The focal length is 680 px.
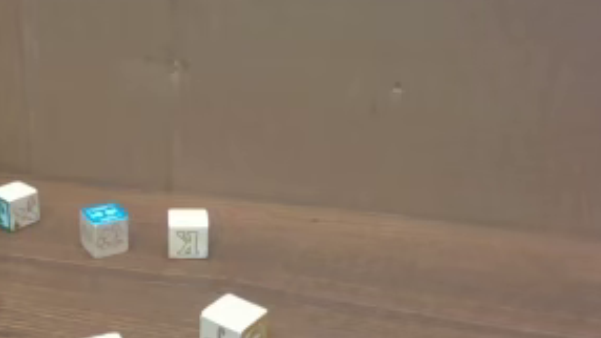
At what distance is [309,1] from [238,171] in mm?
162

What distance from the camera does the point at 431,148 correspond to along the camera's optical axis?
1.984ft

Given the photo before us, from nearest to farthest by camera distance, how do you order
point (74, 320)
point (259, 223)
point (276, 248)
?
point (74, 320) < point (276, 248) < point (259, 223)

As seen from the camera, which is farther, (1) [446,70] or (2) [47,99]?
(2) [47,99]

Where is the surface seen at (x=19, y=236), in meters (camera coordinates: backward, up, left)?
(-0.526, -0.054, 0.229)

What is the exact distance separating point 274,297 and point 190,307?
0.061 metres

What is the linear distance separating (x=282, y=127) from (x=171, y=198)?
0.400 feet

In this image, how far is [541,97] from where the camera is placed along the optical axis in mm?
582

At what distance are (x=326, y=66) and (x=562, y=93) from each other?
18.1 cm

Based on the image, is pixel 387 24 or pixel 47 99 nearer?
pixel 387 24

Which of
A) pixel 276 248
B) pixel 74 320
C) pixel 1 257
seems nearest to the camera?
pixel 74 320

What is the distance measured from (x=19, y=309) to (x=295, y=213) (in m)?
0.267

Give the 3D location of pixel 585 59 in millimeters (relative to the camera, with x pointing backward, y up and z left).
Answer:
(-568, 81, -209)

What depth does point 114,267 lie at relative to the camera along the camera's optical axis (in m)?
0.494

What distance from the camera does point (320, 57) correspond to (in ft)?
1.920

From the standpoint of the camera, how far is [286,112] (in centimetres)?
60.4

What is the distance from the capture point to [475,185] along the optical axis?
0.613m

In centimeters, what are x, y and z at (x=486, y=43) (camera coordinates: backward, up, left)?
(-57.0, 9.6, -13.9)

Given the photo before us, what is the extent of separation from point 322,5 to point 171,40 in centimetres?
13.1

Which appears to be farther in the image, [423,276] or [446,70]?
[446,70]

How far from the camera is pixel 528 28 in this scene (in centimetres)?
56.4

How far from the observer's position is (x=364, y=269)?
0.528 m

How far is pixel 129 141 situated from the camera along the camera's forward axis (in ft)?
2.061
